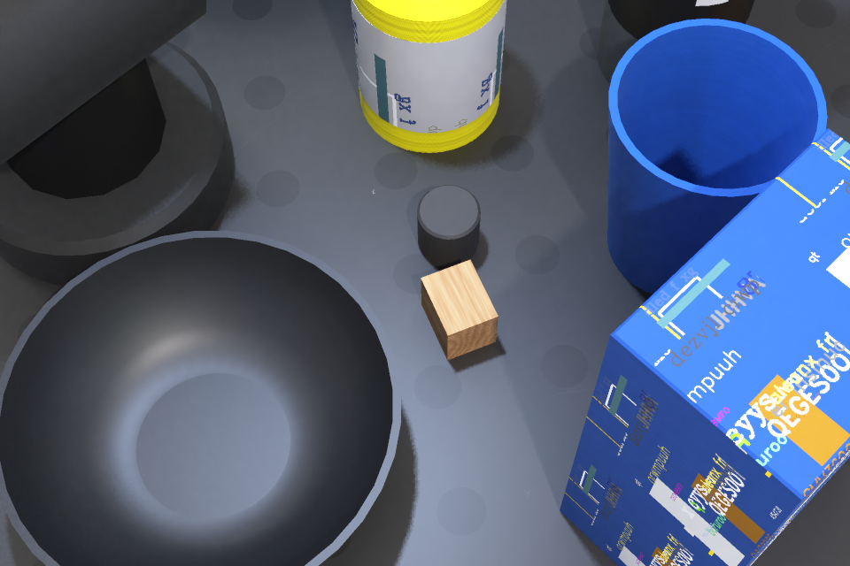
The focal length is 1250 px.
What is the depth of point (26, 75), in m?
0.39
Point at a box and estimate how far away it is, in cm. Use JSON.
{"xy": [727, 385], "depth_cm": 31.7}
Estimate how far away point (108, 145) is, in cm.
46.3
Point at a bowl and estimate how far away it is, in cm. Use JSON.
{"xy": [197, 409], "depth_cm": 47.7}
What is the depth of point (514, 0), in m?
0.57
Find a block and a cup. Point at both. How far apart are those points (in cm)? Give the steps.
Block: at (459, 309), depth ≈ 47.4 cm
Cup: at (699, 133), depth ≈ 49.0 cm
Difference in the image plane ≈ 11.7 cm
Depth difference = 49.0 − 47.4 = 1.6 cm
Total distance = √(difference in the image plane² + depth difference²) = √(11.7² + 1.6²) = 11.8 cm
